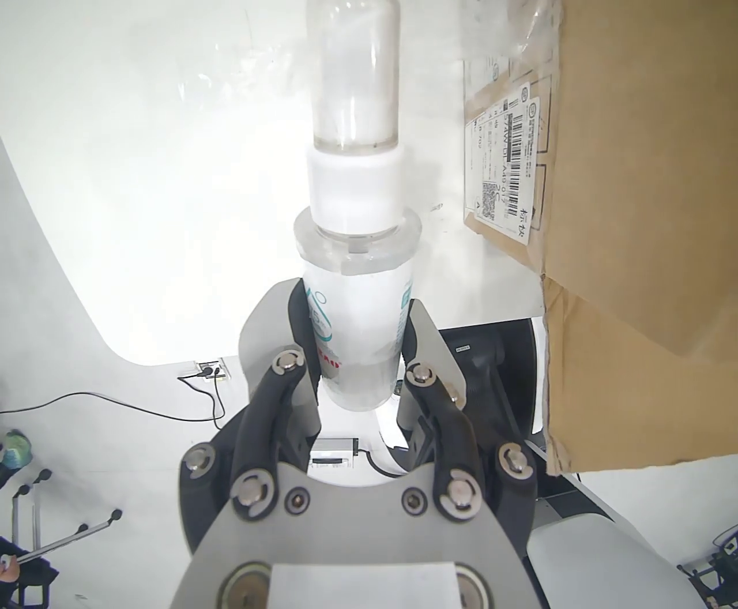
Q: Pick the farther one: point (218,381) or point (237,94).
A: point (218,381)
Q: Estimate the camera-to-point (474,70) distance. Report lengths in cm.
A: around 21.8 cm
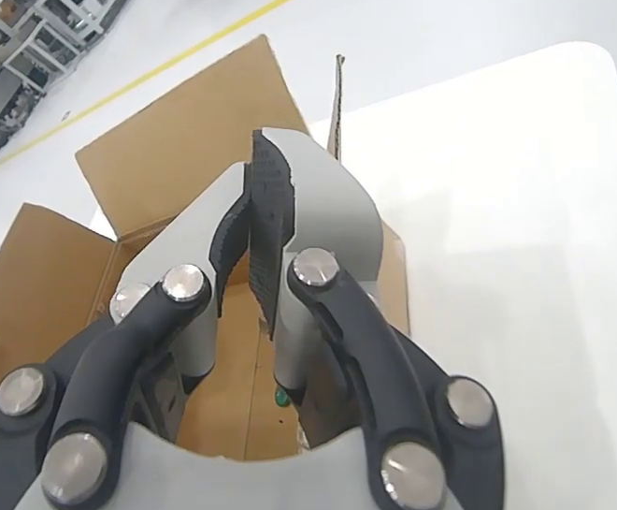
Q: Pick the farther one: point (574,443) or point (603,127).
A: point (603,127)
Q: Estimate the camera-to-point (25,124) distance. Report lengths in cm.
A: around 431.9 cm
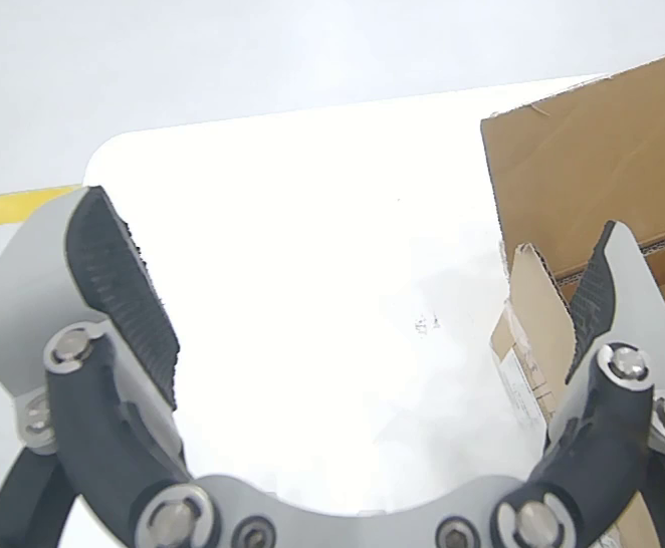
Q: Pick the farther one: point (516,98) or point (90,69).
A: point (90,69)
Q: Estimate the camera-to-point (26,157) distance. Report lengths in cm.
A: around 142.5 cm
